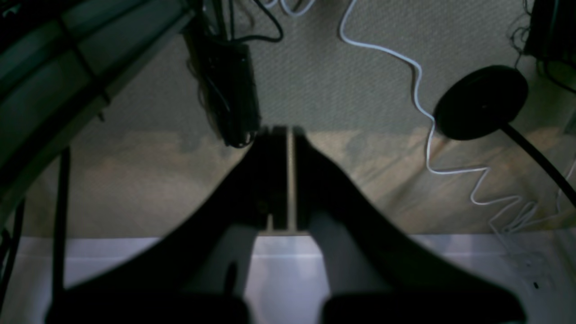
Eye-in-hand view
Let me know the depth of point (x=327, y=34). [cm] Reply in plain English. I'd say 41.3 centimetres.
Find the depth of point (x=375, y=96). [cm] Reply in plain English. It's roughly 48.9 centimetres from the lens.
Estimate the distance from the camera to point (x=446, y=50). [cm] Reply in plain English. 43.5 centimetres, roughly.
camera to point (x=435, y=75) distance pls
[cm] Reply in plain English. 46.7 centimetres or so.
Does point (x=388, y=81) sit beyond the 20 centimetres mark from the camera? yes
Give the depth of point (x=389, y=37) relative to the camera. [cm] Reply in plain English. Point (x=389, y=37) sits about 42.0 centimetres away.
